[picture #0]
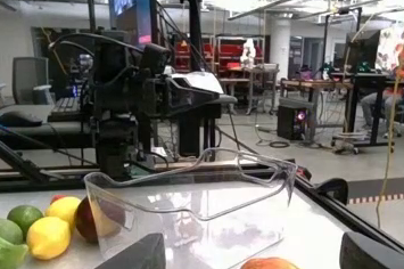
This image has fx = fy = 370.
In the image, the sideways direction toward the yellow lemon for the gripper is left.
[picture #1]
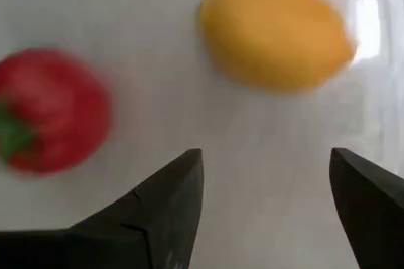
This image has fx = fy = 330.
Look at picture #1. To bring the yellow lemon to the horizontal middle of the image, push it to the left.
